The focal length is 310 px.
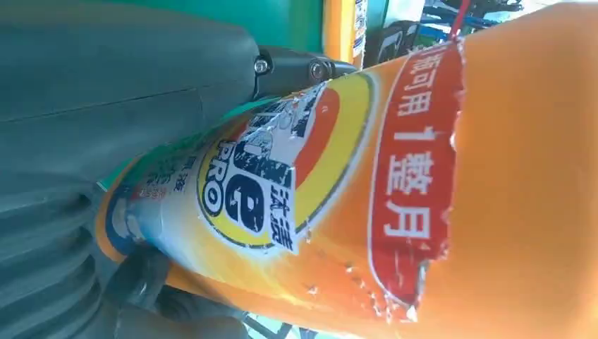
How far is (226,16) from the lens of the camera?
1.080 feet

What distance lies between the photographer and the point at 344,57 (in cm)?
50.3

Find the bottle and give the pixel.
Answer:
(423, 212)

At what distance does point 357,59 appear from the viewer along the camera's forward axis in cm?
53.3
